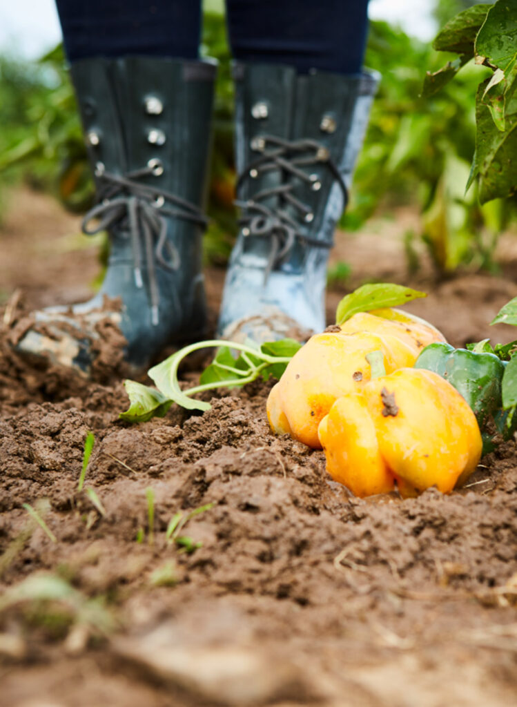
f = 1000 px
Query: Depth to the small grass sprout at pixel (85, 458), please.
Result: around 597 mm
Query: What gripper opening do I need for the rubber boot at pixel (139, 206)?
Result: around 96 mm
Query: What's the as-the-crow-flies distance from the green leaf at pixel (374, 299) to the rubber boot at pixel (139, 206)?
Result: around 287 mm
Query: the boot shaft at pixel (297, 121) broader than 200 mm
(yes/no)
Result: no
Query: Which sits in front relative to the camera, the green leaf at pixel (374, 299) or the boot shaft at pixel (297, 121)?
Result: the green leaf
